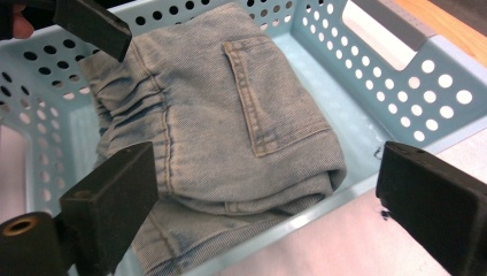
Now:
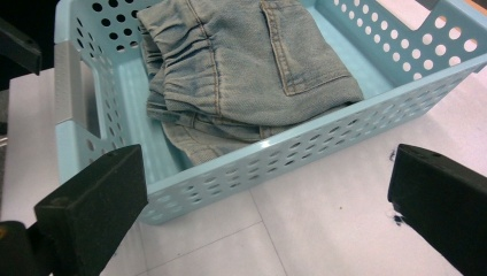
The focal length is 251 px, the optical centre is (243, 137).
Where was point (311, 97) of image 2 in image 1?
[284, 160]
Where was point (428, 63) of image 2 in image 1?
[417, 109]
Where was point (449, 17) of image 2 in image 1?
[438, 63]
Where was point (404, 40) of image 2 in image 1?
[389, 80]
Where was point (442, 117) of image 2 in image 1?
hidden
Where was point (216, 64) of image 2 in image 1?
[168, 129]
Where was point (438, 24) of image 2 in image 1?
[425, 68]
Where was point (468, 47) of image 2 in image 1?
[461, 99]
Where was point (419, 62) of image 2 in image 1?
[407, 106]
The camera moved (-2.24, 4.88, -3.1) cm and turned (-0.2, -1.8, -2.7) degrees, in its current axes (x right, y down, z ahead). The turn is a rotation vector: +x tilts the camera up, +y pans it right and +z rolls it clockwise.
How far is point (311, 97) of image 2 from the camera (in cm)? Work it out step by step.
Match in image 1: (284, 160)
Lens distortion: small
Without the rotation = (284, 160) rotated by (0.2, 1.8, 2.7) degrees = (291, 161)
Parallax in y = 161 - 97 = 64 px
Pixels from centre = 161 - 137 = 24 px
Depth = (focal length · move down - pixels from centre · move ahead) / parallax = (251 · 4.88 - 24 · (-3.1)) / 64 = (1224.88 - (-74.4)) / 64 = 1299.28 / 64 = 20.3 cm
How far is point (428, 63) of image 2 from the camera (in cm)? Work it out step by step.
Match in image 1: (417, 109)
Lens distortion: small
Without the rotation = (417, 109) rotated by (0.2, 1.8, 2.7) degrees = (430, 116)
Parallax in y = 116 - 63 = 53 px
Pixels from centre = 116 - 137 = -21 px
Depth = (focal length · move down - pixels from centre · move ahead) / parallax = (251 · 4.88 - (-21) · (-3.1)) / 53 = (1224.88 - 65.1) / 53 = 1159.78 / 53 = 21.9 cm
